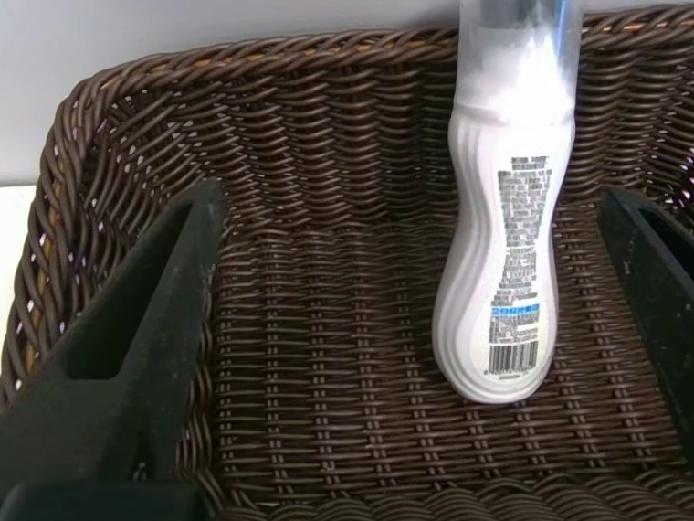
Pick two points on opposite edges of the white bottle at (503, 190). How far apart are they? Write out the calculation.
Actual span: about 3.4 cm
Edges: (458, 186), (557, 195)
Span in the image = sqrt((557 - 458)^2 + (195 - 186)^2) = 99 px
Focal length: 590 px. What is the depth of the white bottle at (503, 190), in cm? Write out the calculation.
Depth = focal length * actual span / span in the image = 590 * 3.4 / 99 = 20.3 cm
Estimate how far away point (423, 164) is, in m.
0.28
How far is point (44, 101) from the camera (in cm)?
27.3
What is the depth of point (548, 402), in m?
0.26
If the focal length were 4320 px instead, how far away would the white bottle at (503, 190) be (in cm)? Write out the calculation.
Depth = focal length * actual span / span in the image = 4320 * 3.4 / 99 = 148.4 cm
